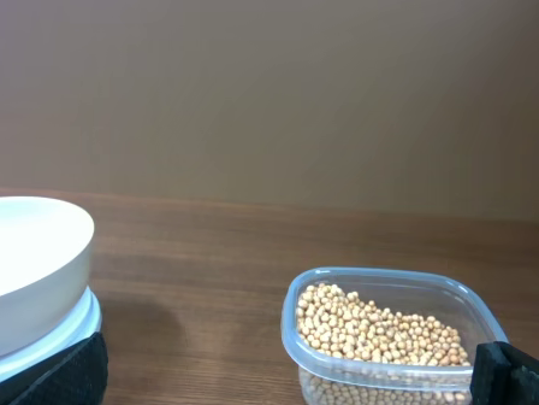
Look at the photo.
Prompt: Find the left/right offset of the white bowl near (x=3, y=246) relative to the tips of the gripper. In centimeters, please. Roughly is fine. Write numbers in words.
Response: left twenty-seven centimetres

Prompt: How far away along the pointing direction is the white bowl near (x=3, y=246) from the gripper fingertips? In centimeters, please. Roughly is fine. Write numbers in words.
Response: twenty-four centimetres

